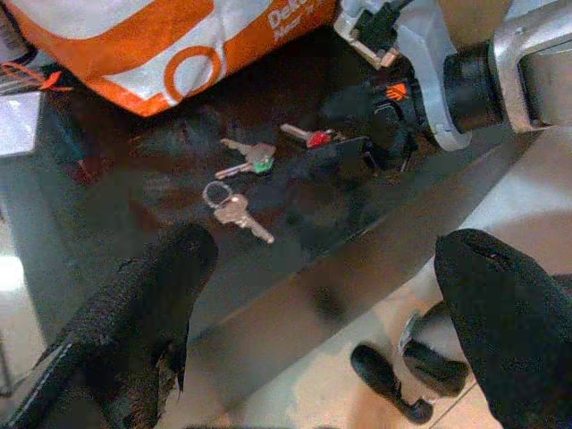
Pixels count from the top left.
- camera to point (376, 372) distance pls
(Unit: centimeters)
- About 69.6 cm
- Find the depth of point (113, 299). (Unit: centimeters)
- About 6.4 cm
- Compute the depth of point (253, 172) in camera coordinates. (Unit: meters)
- About 0.315 m
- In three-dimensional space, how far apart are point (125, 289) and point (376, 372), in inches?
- About 28.4 in
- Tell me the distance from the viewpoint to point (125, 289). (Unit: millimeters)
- About 66 mm
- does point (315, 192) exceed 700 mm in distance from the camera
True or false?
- False
